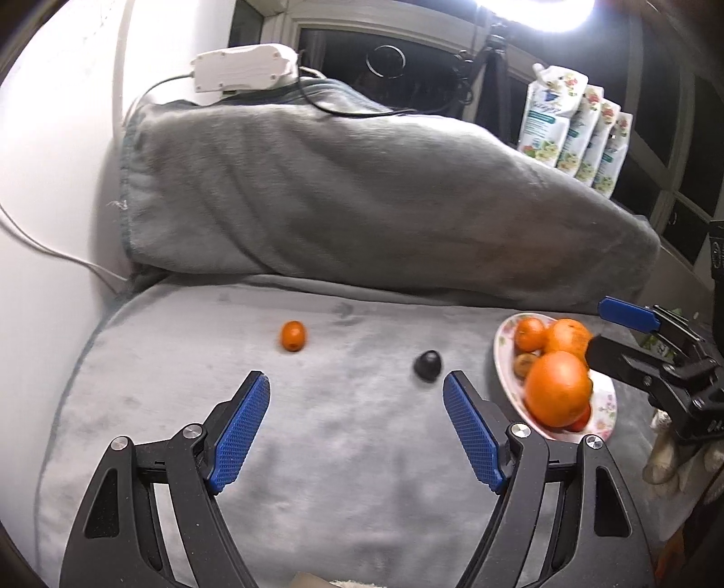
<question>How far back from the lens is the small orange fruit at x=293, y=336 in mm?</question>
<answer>242 mm.</answer>
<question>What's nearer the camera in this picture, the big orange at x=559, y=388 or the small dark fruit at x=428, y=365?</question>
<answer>The big orange.</answer>
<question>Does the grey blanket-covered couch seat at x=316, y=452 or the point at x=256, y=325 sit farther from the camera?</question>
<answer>The point at x=256, y=325.</answer>
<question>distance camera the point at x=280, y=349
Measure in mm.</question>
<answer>244 mm.</answer>
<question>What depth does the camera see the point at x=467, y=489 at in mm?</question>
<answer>163 mm.</answer>
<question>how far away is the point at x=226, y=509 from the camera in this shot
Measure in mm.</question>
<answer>130 mm.</answer>
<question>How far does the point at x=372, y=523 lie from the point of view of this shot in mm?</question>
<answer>141 mm.</answer>
